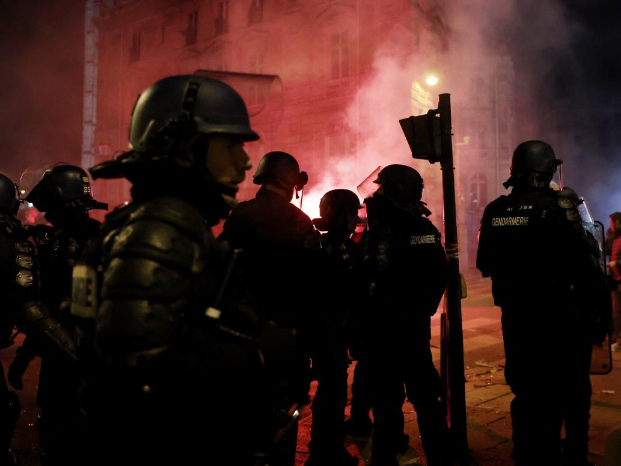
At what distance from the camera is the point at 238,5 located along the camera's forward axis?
27235mm

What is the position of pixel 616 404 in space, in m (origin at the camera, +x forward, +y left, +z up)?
(5.07, -3.19, -1.79)

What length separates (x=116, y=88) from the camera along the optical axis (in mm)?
32824

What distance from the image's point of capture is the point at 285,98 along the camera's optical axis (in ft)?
81.3

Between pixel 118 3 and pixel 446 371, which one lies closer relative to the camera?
pixel 446 371

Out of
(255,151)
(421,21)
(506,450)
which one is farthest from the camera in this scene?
(255,151)

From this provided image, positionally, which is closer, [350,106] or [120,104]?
[350,106]

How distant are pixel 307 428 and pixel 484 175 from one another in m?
31.3

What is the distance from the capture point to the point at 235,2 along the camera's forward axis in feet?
89.8

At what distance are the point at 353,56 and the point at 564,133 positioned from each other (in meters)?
30.2

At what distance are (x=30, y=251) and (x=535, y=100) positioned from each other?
140 ft

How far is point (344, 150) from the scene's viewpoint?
22528mm

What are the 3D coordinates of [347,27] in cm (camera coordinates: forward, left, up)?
(2284, -176, 975)

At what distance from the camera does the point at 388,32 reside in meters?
21.4

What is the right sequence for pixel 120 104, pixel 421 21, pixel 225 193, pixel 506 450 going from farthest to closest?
pixel 120 104, pixel 421 21, pixel 506 450, pixel 225 193

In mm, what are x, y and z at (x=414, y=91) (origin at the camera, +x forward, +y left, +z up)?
(20996, -4520, 6173)

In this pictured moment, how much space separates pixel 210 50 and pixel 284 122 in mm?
7428

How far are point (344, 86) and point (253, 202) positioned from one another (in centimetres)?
2098

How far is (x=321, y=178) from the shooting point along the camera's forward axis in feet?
74.5

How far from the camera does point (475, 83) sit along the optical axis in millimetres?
30056

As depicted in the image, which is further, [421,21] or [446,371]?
[421,21]

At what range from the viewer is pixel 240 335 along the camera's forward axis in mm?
1475

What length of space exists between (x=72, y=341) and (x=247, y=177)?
924 inches
